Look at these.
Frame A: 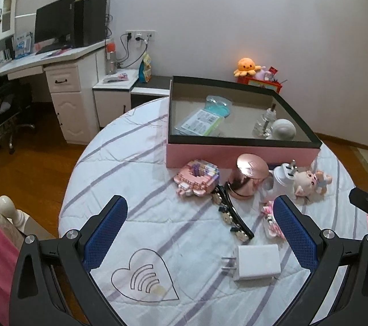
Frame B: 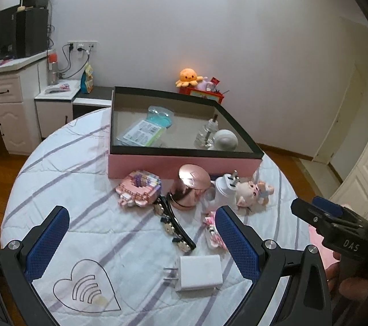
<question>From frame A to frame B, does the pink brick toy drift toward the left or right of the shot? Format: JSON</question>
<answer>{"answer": "left"}</answer>
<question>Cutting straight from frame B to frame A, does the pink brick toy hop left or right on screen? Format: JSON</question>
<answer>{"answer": "right"}</answer>
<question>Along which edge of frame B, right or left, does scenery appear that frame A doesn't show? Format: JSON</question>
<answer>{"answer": "right"}</answer>
